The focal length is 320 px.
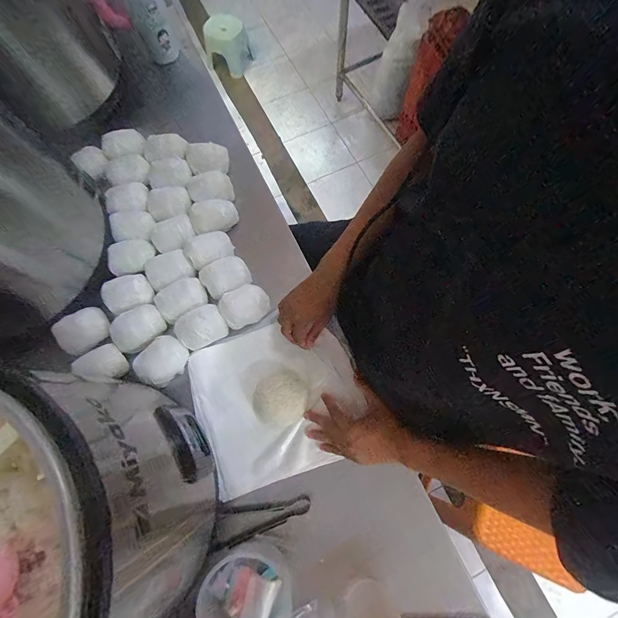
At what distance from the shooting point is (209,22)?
1579 mm

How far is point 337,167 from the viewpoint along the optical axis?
1.676 metres

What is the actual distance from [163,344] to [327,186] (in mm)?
1357

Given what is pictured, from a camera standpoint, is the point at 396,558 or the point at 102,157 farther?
the point at 102,157

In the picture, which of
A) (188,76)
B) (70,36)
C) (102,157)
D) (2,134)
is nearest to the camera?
(2,134)

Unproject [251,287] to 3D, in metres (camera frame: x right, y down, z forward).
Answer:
(-0.107, -0.040, 0.604)

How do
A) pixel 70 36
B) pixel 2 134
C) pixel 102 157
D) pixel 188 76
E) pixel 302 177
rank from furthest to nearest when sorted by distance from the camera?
pixel 302 177 > pixel 188 76 > pixel 102 157 > pixel 70 36 > pixel 2 134

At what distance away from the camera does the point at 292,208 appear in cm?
163.3

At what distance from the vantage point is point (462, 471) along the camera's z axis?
38.8 cm

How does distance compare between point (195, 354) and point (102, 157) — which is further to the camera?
point (102, 157)

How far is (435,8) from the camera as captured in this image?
1093 mm

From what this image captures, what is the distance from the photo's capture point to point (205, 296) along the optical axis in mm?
612

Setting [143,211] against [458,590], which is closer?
[458,590]

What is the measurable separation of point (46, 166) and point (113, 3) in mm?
354

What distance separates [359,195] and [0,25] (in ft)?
4.661

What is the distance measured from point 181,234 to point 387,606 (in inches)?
28.03

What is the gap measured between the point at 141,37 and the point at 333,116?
1.222m

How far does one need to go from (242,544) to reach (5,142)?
70.7cm

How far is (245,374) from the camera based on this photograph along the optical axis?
1.923 feet

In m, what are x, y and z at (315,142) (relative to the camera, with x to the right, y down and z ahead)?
(0.035, -0.870, 1.684)

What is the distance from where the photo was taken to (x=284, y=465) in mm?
537

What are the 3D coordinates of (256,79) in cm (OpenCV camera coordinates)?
(-27.9, -122.4, 171.7)

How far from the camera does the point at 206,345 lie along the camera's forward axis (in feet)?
1.944
